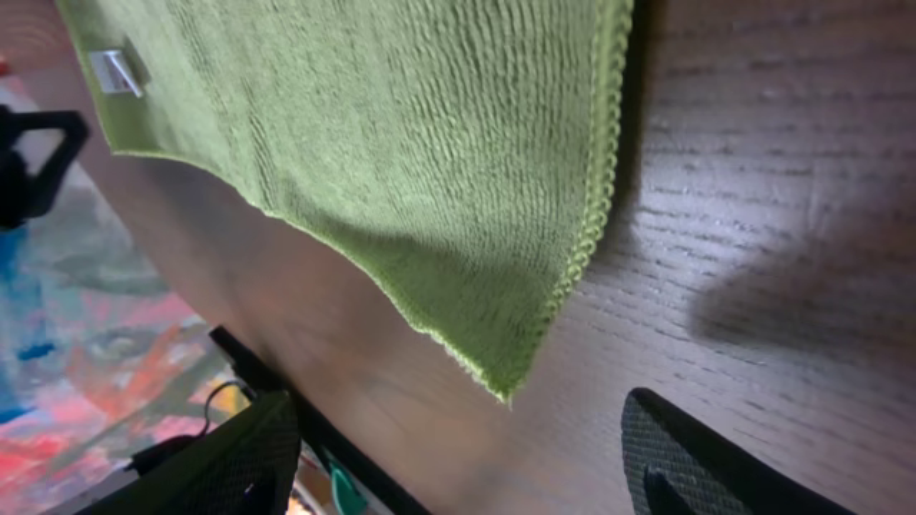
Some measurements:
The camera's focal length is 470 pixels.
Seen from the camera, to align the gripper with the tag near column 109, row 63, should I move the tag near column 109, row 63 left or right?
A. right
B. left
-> A
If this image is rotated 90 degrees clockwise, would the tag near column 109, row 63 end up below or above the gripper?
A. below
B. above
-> B
